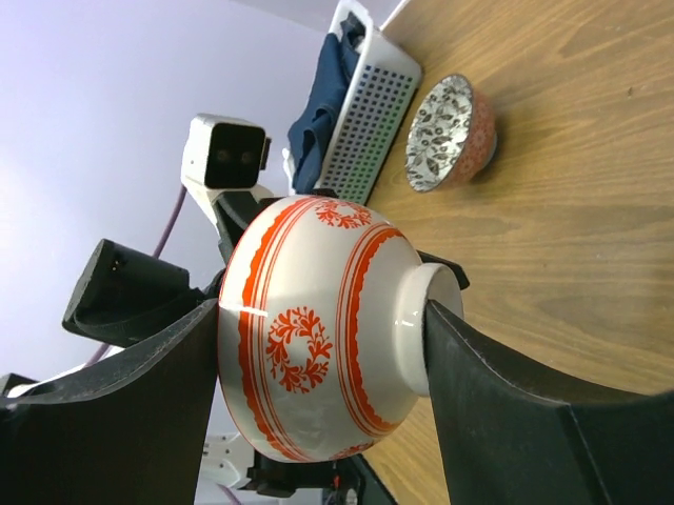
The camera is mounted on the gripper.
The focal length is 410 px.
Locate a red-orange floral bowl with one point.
x=316, y=337
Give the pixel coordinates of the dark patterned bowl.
x=451, y=132
